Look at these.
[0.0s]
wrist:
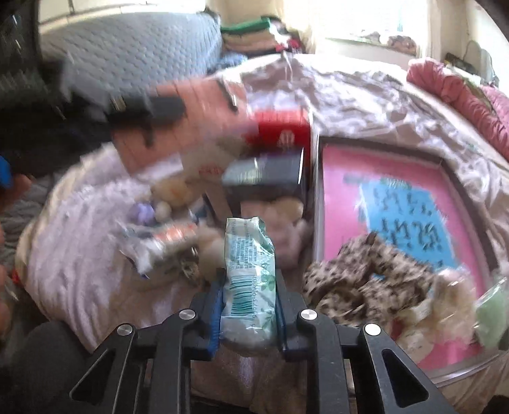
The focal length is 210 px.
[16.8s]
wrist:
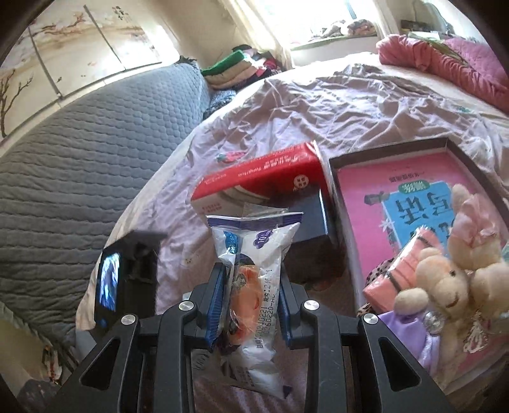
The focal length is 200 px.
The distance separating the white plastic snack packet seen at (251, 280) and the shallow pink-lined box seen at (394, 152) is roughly 28 centimetres.
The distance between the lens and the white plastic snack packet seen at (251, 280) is 9 centimetres.
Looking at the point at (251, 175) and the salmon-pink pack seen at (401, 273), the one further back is the point at (251, 175).
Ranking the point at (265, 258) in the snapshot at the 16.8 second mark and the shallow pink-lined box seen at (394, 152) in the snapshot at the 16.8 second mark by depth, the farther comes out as the shallow pink-lined box seen at (394, 152) in the snapshot at the 16.8 second mark.
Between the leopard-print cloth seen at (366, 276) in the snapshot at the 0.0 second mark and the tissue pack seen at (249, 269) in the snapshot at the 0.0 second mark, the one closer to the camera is the tissue pack.
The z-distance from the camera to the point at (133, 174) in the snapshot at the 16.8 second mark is 68 centimetres.
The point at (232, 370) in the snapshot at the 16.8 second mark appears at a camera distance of 7 centimetres.
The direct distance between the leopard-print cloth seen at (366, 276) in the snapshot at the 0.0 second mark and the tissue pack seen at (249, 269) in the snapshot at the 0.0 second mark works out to 8 centimetres.
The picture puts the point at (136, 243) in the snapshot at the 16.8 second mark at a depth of 12 centimetres.
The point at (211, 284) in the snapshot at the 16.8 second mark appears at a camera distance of 9 centimetres.
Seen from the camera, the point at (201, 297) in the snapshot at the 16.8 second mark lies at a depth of 9 centimetres.
